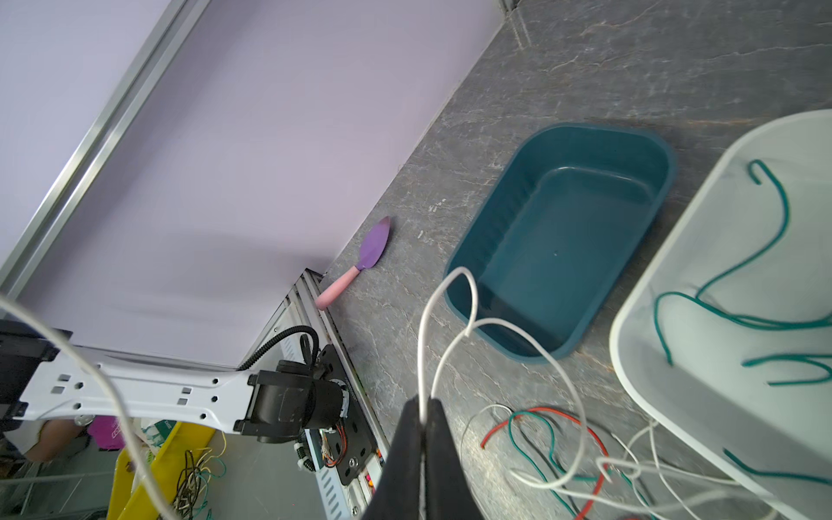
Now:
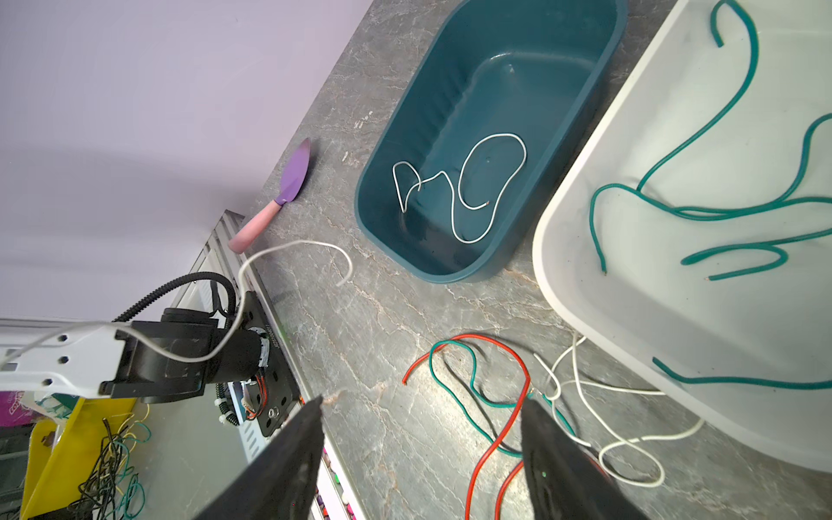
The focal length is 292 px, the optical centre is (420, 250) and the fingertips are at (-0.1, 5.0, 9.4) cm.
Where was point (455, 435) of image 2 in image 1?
[534, 502]
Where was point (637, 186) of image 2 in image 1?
[696, 294]
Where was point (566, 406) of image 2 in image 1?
[643, 486]
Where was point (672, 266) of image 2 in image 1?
[734, 366]
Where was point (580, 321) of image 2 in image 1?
[653, 408]
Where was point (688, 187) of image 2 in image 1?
[743, 299]
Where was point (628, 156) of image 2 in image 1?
[685, 267]
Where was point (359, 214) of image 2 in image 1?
[448, 294]
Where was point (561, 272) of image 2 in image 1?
[633, 363]
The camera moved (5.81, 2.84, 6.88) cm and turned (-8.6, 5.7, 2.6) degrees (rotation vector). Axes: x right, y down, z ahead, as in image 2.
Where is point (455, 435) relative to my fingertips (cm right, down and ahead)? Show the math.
Match in image 1: (534, 502)
Lens distortion: small
Corrected for the turn = (534, 502) rotated by (8.6, -5.7, -2.6) degrees = (501, 424)
Disparity in x = 501 - 455 = 46 px
Pixels from centre = 501 - 420 = 81 px
Depth = (focal length * move right - pixels from centre * move ahead) / disparity = (292 * 5.81 - 81 * 6.88) / 46 = (1696.52 - 557.28) / 46 = 1139.24 / 46 = 24.8 cm
Right of the camera ~ 2.9 cm
Down from the camera ~ 14.8 cm
From the fingertips = (right, down, depth) - fingertips = (2.9, 14.8, 24.8) - (-0.1, 5.0, 9.4) = (3.0, 9.8, 15.4) cm
Between the fingers? no
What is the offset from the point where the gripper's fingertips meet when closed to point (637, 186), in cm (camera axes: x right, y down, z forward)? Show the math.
Match in image 1: (696, 294)
Lens distortion: small, but non-square pixels can throw off triangulation
Depth ~ 20.6 cm
Right of the camera ~ 15.3 cm
Down from the camera ~ -4.2 cm
From the fingertips = (right, down, depth) - fingertips = (15.3, -4.2, 20.6) - (-0.1, 5.0, 9.4) = (15.4, -9.2, 11.2) cm
Between the fingers? no
